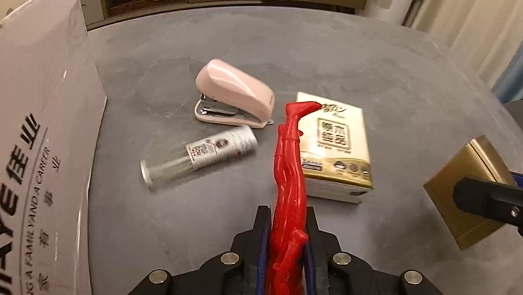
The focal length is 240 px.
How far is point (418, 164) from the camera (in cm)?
18.8
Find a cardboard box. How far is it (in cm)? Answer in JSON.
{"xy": [334, 152], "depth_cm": 14.4}
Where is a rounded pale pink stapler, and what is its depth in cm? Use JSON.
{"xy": [234, 99], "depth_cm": 15.6}
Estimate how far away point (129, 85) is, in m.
0.188
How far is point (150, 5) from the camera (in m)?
0.962
